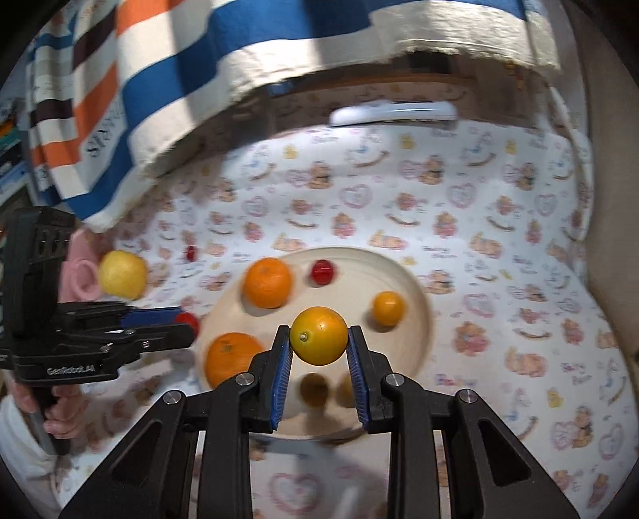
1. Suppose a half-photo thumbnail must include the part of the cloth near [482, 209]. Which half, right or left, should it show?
Right
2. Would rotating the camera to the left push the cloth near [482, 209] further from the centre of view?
Yes
